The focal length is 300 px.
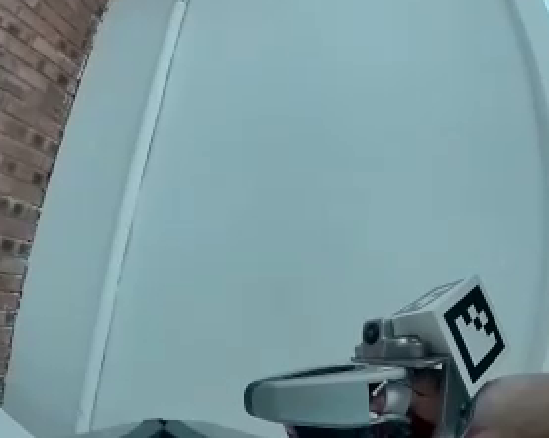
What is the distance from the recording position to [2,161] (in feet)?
2.135

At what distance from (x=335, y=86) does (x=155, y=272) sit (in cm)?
58.7

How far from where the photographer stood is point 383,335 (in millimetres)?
241

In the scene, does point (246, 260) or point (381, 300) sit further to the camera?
point (246, 260)

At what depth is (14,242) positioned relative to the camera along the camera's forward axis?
698mm

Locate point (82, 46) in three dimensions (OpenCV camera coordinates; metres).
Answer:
(-0.641, -0.680, 0.912)

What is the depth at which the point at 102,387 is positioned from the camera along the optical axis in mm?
579

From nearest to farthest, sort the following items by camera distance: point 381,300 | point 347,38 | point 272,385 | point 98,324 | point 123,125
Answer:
point 272,385 < point 381,300 < point 98,324 < point 347,38 < point 123,125

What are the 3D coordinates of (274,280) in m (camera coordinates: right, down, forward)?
(0.003, 0.119, 0.595)

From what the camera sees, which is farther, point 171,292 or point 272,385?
point 171,292

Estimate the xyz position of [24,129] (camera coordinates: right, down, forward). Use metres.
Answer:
(-0.733, -0.322, 0.717)

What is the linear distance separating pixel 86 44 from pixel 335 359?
4.186 feet

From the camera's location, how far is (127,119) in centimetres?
80.2

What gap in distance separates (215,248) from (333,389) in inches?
19.45

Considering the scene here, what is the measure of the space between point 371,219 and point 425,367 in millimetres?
424

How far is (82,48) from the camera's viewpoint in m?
0.912

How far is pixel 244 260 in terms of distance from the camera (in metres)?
0.617

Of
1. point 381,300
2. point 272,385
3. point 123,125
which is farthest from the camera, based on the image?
point 123,125

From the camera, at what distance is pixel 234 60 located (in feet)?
2.552

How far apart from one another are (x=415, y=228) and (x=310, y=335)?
275mm

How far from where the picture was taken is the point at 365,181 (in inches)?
24.43

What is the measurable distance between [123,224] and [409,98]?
2.310 feet

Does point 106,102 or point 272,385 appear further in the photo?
point 106,102
